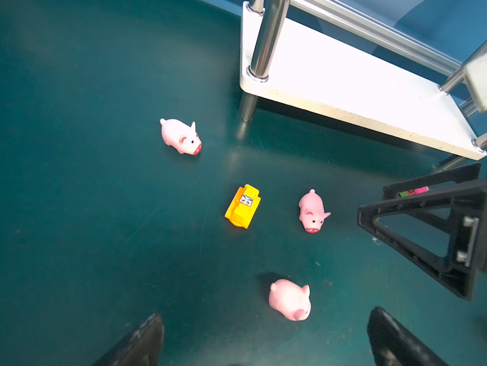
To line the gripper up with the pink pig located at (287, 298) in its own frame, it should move 2.5 centimeters right and 7.8 centimeters down.
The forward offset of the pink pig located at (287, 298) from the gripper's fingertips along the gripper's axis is 7.8 centimeters.
